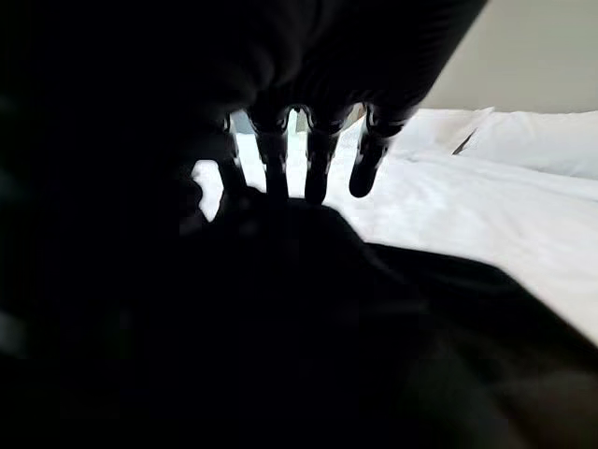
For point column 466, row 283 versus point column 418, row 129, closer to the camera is point column 466, row 283.
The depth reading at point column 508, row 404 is 0.13 m.
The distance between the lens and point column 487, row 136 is 0.80 m.
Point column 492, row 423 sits 0.12 m from the camera.
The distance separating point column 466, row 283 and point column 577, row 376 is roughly 0.07 m.
